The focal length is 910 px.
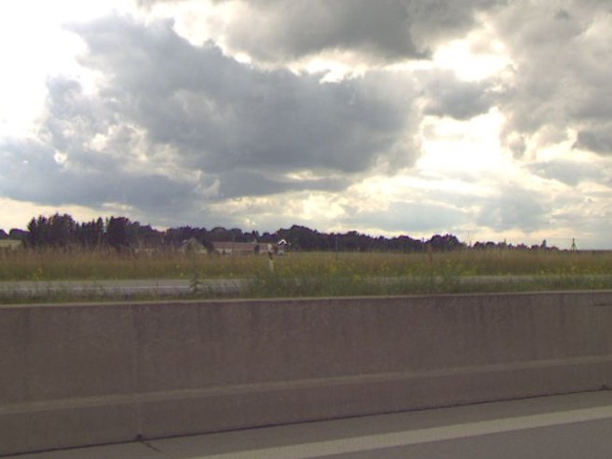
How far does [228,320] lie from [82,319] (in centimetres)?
117

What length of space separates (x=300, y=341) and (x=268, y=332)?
318 mm

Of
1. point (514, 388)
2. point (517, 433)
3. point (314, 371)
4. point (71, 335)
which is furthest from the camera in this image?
point (514, 388)

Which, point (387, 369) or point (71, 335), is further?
point (387, 369)

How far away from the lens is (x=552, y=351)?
8.90 meters

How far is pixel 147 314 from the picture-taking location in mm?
6405

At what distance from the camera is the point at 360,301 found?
7641mm

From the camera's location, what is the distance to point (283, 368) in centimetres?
707

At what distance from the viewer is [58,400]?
588 cm

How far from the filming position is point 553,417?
7.32m

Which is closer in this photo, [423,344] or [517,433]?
[517,433]

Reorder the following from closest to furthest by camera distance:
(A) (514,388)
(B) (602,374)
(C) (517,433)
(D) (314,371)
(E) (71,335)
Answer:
(E) (71,335), (C) (517,433), (D) (314,371), (A) (514,388), (B) (602,374)

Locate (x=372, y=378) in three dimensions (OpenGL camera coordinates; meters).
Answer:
(0.51, -1.16, -7.51)

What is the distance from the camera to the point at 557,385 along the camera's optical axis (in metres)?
8.89

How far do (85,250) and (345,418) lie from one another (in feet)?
81.1

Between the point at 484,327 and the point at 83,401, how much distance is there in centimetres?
392

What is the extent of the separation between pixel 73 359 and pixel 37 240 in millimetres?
24770

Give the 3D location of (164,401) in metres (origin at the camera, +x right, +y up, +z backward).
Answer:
(-1.00, -1.16, -6.34)

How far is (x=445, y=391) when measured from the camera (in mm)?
7971

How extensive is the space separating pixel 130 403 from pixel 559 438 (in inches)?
120

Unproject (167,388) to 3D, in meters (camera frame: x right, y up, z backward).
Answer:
(-1.00, -1.09, -6.42)

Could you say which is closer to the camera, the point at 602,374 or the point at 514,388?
the point at 514,388

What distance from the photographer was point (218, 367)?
6.71 m
